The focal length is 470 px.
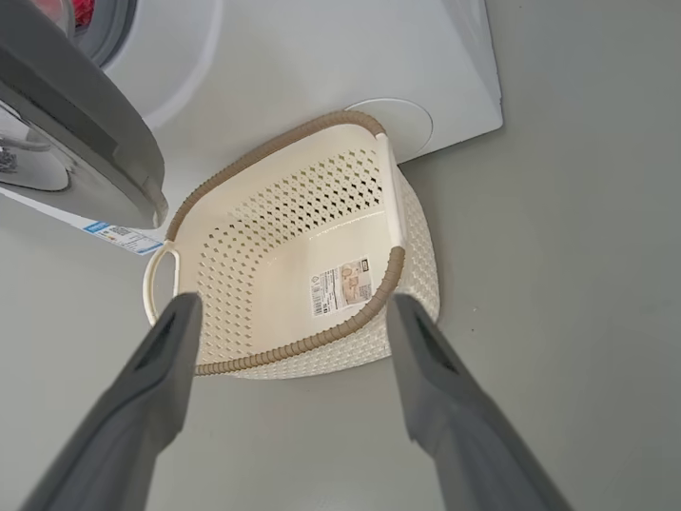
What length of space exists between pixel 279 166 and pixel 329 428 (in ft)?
0.984

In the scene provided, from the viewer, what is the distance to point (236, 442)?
0.573 metres

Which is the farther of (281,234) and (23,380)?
(23,380)

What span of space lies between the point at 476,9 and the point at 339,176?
0.728 ft

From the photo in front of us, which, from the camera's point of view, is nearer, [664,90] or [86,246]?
[664,90]

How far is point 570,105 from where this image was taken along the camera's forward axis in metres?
0.518

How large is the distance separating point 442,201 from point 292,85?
0.711 ft

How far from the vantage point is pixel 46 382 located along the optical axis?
87.0cm

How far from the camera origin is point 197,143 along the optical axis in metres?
0.511

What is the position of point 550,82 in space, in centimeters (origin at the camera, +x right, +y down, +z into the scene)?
(22.5, -18.7, 54.1)

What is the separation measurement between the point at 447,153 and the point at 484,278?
0.537 ft

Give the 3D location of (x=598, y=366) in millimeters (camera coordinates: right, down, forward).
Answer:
(213, 93, 413)

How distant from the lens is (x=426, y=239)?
463mm

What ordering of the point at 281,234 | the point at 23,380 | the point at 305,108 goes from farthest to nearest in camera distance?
1. the point at 23,380
2. the point at 281,234
3. the point at 305,108

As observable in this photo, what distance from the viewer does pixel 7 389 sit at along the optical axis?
935 mm

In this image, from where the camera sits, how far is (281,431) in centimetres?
54.6

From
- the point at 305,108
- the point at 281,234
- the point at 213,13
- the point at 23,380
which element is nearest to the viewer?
the point at 213,13

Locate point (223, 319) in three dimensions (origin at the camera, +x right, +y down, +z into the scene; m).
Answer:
(-0.148, 0.081, 0.579)

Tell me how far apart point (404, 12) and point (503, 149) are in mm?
212

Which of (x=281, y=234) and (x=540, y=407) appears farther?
(x=281, y=234)

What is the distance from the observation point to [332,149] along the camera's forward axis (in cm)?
50.9

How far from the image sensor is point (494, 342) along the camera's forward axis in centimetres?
46.5

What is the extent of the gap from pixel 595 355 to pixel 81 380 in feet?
2.651
